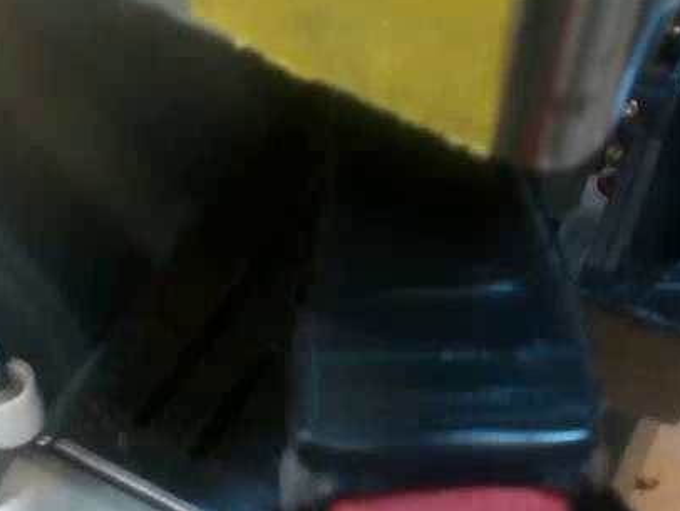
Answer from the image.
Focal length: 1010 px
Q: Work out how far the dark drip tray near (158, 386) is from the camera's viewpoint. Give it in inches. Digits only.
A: 9.9
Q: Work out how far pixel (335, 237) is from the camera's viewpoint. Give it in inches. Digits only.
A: 3.9
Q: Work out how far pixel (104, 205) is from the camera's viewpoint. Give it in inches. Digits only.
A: 9.2
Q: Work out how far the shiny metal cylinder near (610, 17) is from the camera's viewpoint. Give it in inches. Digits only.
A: 2.5
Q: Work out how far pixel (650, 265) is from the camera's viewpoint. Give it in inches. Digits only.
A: 4.8
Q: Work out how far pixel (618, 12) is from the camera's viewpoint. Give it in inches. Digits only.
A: 2.5
